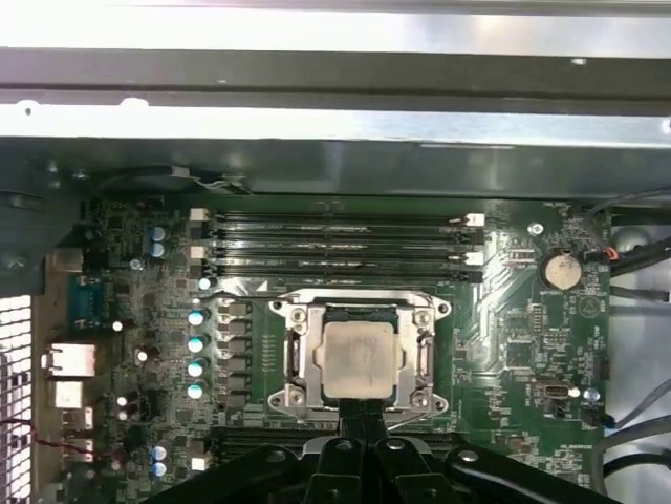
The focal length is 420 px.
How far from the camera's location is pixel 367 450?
0.12 metres

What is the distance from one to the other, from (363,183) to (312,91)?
0.12 m

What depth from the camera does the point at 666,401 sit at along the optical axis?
0.25 metres

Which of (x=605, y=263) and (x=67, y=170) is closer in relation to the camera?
(x=67, y=170)

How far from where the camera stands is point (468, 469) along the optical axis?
0.10 metres

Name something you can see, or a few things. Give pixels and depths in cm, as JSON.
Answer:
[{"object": "cpu cover", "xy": [297, 358], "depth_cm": 23.2}, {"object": "coin battery", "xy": [560, 270], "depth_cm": 23.0}]

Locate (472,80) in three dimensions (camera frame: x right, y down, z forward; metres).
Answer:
(0.029, -0.037, 0.087)

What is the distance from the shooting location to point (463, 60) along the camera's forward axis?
0.283ft

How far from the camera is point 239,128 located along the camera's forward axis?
89mm

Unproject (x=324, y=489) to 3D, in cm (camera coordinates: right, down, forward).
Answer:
(-0.2, 5.1, 9.0)

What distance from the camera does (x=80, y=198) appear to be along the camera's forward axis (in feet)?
0.64

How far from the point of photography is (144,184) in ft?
0.69

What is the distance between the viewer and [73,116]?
0.09 metres

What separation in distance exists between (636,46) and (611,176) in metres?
0.10

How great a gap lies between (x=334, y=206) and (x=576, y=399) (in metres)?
0.18

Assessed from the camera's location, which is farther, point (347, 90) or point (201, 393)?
point (201, 393)

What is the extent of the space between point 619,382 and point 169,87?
0.29 metres
